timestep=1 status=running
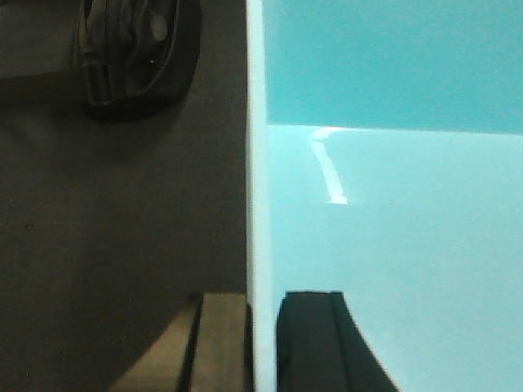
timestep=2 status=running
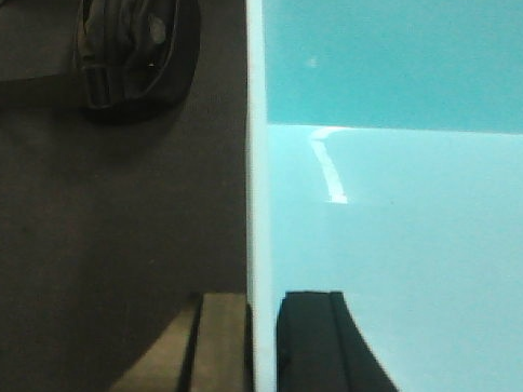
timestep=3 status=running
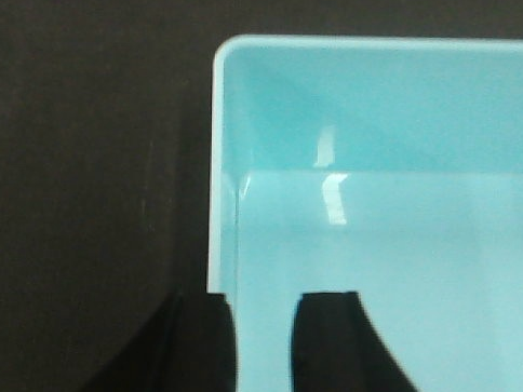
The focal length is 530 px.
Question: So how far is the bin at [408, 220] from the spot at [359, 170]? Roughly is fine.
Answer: ~0.04 m.

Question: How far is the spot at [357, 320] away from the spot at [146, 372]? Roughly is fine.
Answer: ~0.04 m.

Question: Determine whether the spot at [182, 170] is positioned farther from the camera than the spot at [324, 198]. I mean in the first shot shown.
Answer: Yes.

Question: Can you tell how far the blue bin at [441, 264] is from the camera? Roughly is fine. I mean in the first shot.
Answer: ~0.23 m.

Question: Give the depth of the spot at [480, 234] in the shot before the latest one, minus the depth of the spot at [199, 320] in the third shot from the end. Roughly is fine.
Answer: 0.14 m.

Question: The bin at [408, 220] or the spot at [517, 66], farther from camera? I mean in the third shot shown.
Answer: The bin at [408, 220].

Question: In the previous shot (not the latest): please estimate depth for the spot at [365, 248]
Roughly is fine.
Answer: ~0.23 m.

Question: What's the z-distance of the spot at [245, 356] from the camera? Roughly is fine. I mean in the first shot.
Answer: ~0.09 m.

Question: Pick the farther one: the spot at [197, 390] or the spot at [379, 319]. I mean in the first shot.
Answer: The spot at [379, 319].

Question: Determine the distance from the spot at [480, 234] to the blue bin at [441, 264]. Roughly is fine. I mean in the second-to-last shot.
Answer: ~0.02 m.

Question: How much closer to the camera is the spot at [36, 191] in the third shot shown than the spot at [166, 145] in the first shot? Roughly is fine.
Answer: 0.31 m.

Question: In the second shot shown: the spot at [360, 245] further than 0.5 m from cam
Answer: No.

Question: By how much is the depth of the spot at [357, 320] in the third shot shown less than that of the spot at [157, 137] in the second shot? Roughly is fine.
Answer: 0.52 m.

